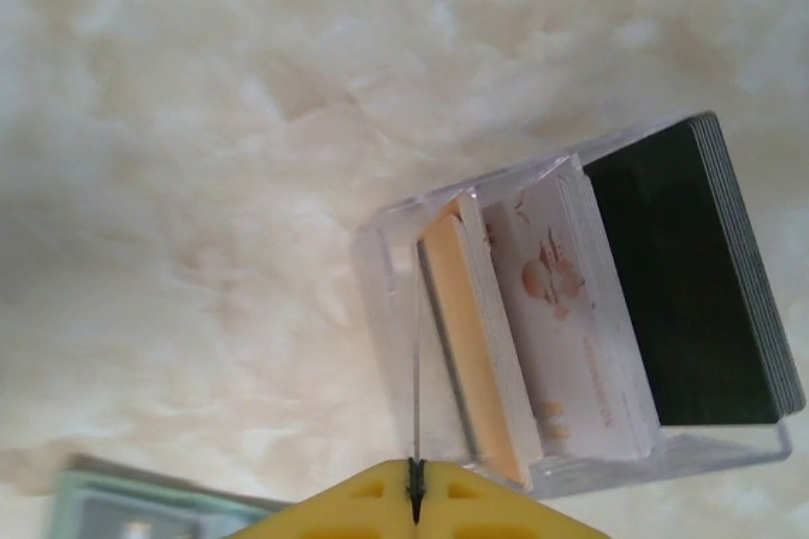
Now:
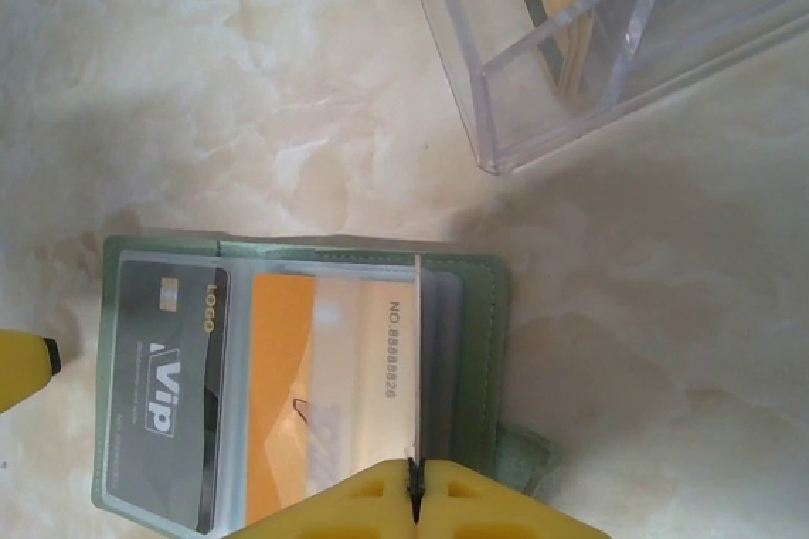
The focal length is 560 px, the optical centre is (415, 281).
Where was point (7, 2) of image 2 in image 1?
out of view
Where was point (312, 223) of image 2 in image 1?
[275, 490]
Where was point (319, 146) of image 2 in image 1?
[286, 434]
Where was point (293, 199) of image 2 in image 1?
[259, 468]
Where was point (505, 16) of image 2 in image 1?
[434, 386]
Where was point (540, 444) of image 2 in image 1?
out of view
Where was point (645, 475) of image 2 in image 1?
out of view
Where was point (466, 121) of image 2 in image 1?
[402, 446]
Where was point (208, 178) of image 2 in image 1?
[175, 432]
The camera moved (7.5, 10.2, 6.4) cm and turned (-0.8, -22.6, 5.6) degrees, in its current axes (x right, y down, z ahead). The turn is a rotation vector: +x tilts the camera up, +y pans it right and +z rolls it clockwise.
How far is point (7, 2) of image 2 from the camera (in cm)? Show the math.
Same point in image 1: out of view, so can't triangulate
Depth by eye: about 26.6 cm
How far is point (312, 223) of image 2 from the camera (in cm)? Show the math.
Same point in image 1: (275, 490)
Lens distortion: small
Corrected for the turn = (275, 490) rotated by (0.8, 22.6, -5.6) degrees = (520, 480)
Disparity in y = 480 - 223 = 257 px
Pixels from centre = 480 - 281 = 199 px
Depth = (focal length * move down - pixels from centre * move ahead) / disparity = (560 * 10.2 - 199 * 6.4) / 257 = (5712 - 1273.6) / 257 = 4438.4 / 257 = 17.3 cm
